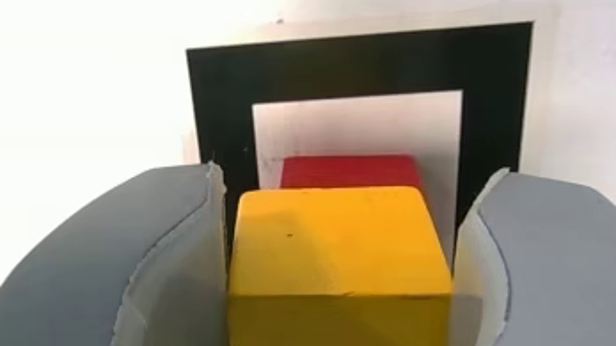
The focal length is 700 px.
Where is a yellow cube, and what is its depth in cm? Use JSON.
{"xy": [339, 314], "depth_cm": 12.1}
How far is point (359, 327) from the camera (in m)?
0.12
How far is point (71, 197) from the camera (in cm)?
23.2
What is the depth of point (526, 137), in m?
0.20
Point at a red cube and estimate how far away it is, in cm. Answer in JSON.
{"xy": [350, 171], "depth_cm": 20.5}
